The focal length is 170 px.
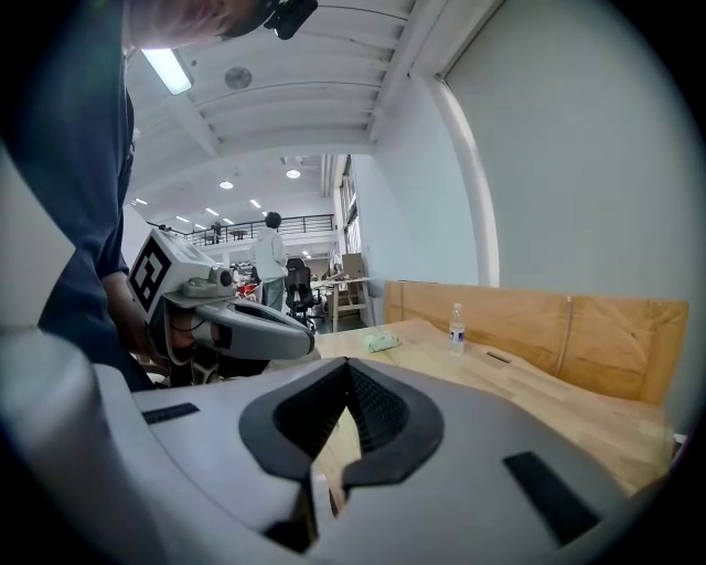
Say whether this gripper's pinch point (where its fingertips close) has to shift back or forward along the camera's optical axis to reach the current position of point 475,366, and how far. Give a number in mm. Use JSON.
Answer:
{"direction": "forward", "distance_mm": 418}

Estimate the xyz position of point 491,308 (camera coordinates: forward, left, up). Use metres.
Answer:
(0.657, -0.661, -0.138)

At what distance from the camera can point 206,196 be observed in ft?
10.94

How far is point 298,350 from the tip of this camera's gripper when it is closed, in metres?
0.05

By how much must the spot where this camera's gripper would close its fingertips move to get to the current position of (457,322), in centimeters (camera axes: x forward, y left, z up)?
(53.7, -45.9, -13.5)

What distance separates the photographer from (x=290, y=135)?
171.0 cm

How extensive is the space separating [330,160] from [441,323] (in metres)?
4.29

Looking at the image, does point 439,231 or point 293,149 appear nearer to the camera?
point 439,231

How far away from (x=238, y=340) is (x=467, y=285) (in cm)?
101.3

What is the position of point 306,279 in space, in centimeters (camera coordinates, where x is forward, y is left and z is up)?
(271.1, 77.9, -0.4)

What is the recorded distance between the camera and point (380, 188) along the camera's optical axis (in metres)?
2.05

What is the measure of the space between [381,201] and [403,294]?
1285 millimetres

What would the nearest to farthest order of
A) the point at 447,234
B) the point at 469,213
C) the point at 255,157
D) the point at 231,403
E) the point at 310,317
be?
the point at 231,403
the point at 469,213
the point at 447,234
the point at 255,157
the point at 310,317

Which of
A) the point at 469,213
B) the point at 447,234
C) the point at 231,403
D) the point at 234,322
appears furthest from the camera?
the point at 447,234

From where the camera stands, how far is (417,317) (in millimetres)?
1318

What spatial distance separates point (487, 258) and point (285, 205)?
497.2cm

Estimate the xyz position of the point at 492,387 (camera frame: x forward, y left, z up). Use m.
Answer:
(0.390, -0.454, -0.353)

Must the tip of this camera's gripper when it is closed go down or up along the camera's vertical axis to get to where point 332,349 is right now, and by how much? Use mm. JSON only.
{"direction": "down", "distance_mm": 333}

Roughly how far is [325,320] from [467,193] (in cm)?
294.0

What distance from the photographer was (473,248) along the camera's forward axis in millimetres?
787

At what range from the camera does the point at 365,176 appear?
8.533 ft

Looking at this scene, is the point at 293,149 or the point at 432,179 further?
the point at 293,149

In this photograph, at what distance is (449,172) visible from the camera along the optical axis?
2.808 ft

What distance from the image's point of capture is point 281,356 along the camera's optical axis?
13.2 centimetres

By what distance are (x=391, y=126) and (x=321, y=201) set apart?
11.485ft

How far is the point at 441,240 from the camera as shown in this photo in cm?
105.0

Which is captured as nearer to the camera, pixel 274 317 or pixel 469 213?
pixel 274 317
